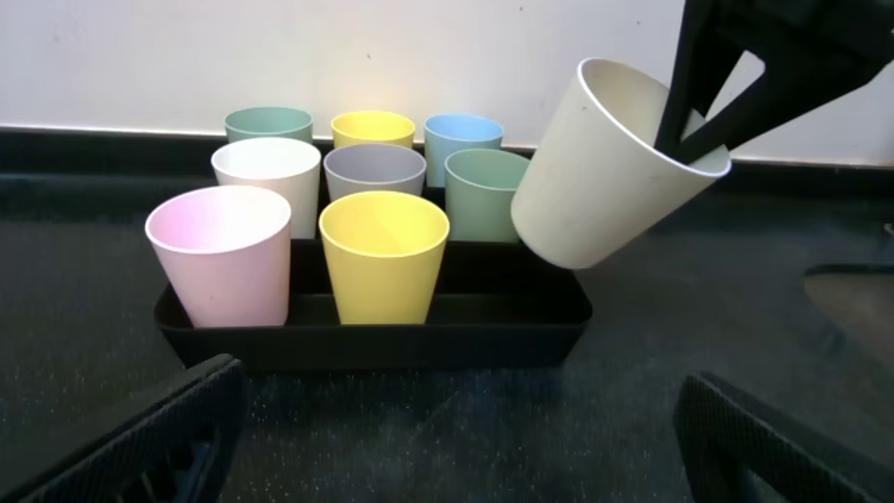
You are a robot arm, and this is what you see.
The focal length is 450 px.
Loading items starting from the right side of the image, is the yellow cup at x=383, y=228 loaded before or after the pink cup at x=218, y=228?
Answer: before
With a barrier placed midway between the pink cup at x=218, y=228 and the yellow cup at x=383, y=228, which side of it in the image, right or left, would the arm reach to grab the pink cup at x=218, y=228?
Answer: left
